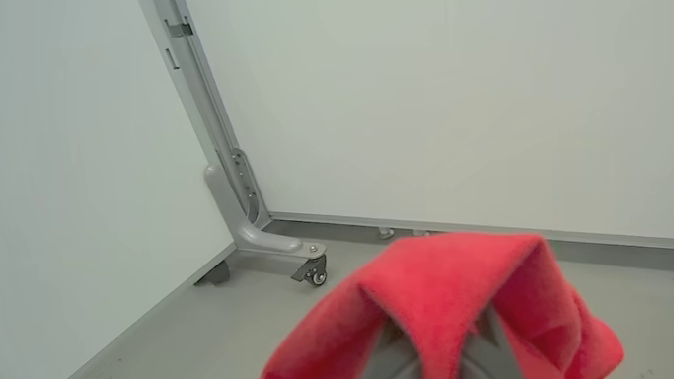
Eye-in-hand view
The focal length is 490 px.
From the camera's viewpoint, the farther of the spot at (190,128) and the spot at (586,273) is the spot at (190,128).
The camera sees the spot at (565,249) at a depth of 867 mm.
In this image, the depth of the spot at (42,329) is roughly 775 mm.
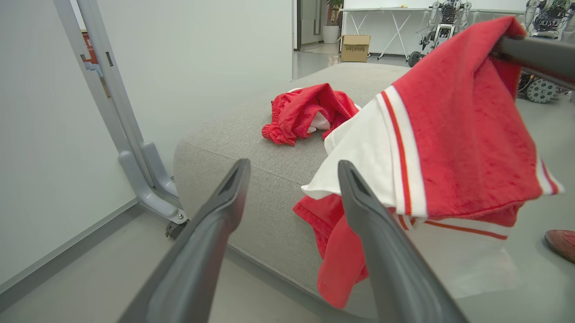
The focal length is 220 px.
From the camera's viewpoint, the farther of the spot at (100,252) and the spot at (355,271) is the spot at (100,252).
The camera sees the spot at (342,68) at a depth of 994 mm.
In this image, the depth of the spot at (304,164) is roughly 369 mm.
